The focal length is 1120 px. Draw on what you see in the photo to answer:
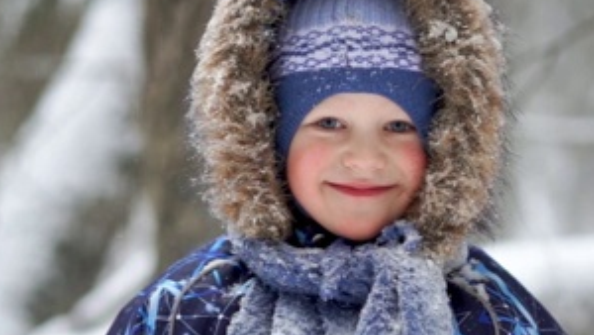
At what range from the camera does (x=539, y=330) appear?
168cm

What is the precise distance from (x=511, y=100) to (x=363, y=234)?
382mm

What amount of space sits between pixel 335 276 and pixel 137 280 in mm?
2872

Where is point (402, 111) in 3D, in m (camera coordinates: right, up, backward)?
(0.16, 0.08, -1.65)

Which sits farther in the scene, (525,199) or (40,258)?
(525,199)

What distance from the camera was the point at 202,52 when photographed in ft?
5.76

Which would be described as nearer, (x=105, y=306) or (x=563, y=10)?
(x=105, y=306)

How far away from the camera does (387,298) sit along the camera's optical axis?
5.14 feet

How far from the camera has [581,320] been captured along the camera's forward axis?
3960 mm

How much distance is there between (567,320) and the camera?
13.0 ft

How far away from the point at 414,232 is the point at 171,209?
2497 mm

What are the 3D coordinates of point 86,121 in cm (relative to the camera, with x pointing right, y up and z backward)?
(-95, 20, -511)

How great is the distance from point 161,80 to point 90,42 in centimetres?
152

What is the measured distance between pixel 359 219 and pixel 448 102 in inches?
8.7

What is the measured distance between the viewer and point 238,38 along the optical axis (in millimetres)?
1682

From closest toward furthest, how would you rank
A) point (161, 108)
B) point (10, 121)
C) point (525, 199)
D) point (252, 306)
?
point (252, 306)
point (161, 108)
point (10, 121)
point (525, 199)

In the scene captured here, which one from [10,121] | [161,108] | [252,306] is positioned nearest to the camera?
[252,306]

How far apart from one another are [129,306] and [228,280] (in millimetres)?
163

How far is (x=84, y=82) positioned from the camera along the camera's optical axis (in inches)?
206

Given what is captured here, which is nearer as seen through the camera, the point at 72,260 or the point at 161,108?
the point at 161,108

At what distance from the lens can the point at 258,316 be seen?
64.3 inches

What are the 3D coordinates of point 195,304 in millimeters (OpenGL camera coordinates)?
(-152, -204, -1673)

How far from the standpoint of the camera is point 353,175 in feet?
5.32
